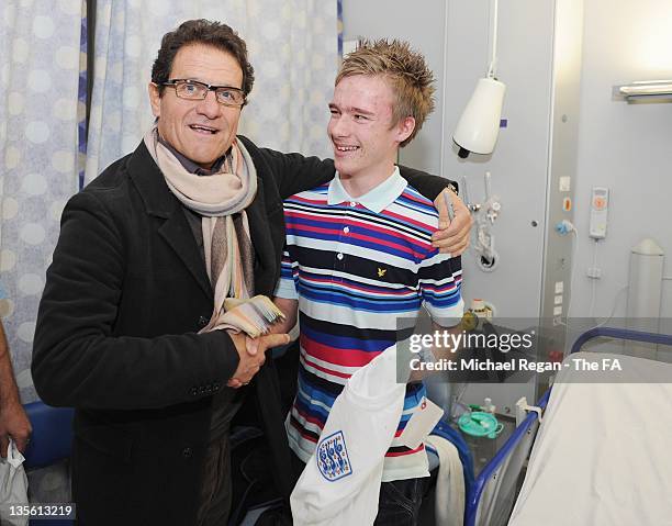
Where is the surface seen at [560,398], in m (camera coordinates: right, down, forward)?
(0.81, 0.49, 2.30)

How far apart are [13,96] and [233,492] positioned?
4.56 ft

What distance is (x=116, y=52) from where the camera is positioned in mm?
2250

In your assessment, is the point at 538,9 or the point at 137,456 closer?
the point at 137,456

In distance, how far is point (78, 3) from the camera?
208cm

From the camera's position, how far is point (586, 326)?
3291mm

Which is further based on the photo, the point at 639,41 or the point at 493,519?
the point at 639,41

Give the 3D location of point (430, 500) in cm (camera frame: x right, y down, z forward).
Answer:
(33, 81, 219)

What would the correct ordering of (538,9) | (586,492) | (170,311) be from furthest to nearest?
(538,9), (586,492), (170,311)

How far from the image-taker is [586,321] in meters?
3.30

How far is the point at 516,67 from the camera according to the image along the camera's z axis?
288cm

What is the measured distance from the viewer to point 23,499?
1.85 m

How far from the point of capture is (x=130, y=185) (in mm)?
1352

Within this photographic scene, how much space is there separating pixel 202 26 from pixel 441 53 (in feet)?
7.29

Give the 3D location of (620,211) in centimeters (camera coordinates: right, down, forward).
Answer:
(142, -26, 317)

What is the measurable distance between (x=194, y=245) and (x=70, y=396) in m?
0.39

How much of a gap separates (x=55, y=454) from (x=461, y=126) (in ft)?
6.59

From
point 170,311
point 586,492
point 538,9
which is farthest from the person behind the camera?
point 538,9

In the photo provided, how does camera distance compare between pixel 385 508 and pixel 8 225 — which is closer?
pixel 385 508

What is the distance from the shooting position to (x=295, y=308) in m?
1.74

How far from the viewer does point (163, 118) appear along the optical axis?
144 cm

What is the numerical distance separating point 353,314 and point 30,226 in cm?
117

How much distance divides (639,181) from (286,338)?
239 centimetres
